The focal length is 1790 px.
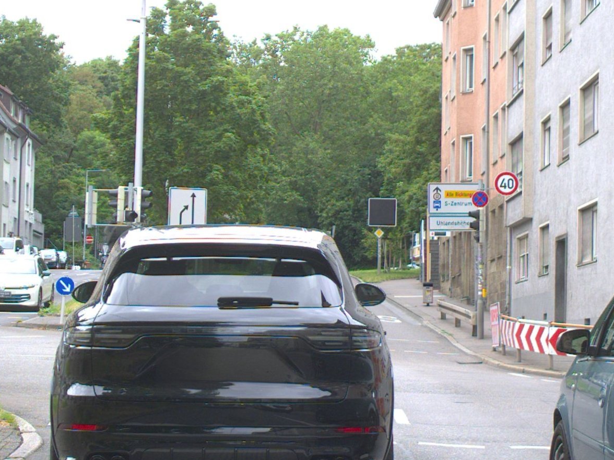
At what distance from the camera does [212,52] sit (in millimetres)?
58564

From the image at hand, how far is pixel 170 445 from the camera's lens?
30.7 feet

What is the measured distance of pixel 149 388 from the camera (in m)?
9.37

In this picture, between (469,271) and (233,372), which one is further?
(469,271)

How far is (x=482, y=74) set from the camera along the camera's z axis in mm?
62179

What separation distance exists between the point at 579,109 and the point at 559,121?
2.69 meters

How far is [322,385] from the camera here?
935cm

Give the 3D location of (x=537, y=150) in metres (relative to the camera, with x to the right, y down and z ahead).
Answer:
(6.06, -2.08, 47.25)

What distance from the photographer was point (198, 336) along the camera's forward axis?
9409 mm

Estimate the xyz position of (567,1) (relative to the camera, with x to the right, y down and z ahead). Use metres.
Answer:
(6.50, -5.68, 44.91)

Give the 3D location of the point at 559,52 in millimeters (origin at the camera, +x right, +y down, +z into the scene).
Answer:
(6507, -4528, 46193)

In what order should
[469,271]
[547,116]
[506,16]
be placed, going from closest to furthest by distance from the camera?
[547,116] → [506,16] → [469,271]

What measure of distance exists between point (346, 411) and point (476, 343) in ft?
109

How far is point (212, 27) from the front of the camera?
59.9m

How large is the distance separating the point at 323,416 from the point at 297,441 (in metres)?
0.19

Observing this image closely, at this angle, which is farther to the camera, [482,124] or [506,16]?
[482,124]

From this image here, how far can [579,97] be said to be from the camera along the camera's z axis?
42360 mm

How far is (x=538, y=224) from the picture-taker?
162 ft

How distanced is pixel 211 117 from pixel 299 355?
5204cm

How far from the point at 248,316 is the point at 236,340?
0.16 meters

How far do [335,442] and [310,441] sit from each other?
132mm

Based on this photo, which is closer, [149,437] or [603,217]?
[149,437]

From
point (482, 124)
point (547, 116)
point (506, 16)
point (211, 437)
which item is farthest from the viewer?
point (482, 124)
